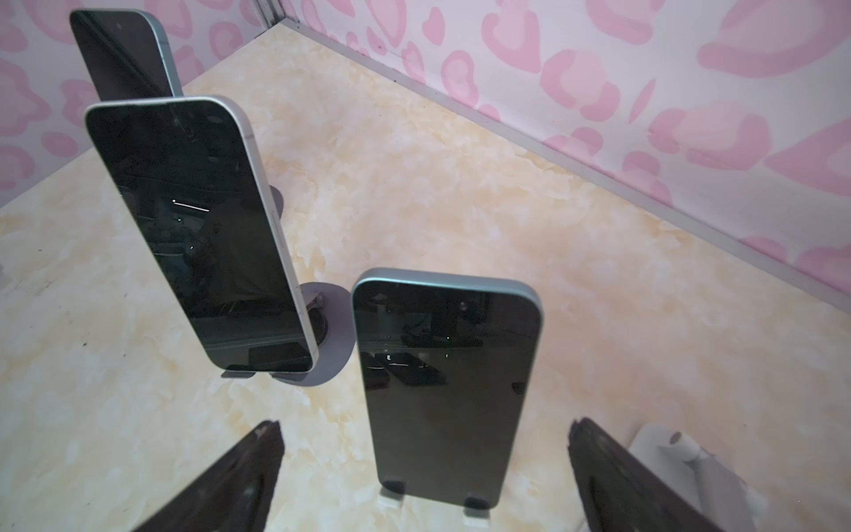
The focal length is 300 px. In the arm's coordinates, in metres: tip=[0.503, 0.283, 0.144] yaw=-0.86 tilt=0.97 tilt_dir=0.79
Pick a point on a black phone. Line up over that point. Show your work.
Black phone: pixel (122, 41)
Going straight down, the gripper lands at: (436, 439)
Error right in the image ~ -0.197 m
Error up in the image ~ 0.210 m
Image right, in the arm's axes = (cos(yaw), sin(yaw)) = (cos(-0.86), sin(-0.86)) = (0.652, -0.758)
Image up, in the arm's axes = (-sin(yaw), cos(yaw)) = (0.758, 0.652)
Move = error right * image right + error up * image up = -0.197 * (0.652, -0.758) + 0.210 * (0.758, 0.652) = (0.031, 0.286) m
New position = tip + move = (0.503, 0.283) + (0.031, 0.286) = (0.534, 0.569) m
Length of the move = sqrt(0.031**2 + 0.286**2) = 0.288 m
Lined up before moving (within 0.02 m)? 0.288 >= 0.02, so no
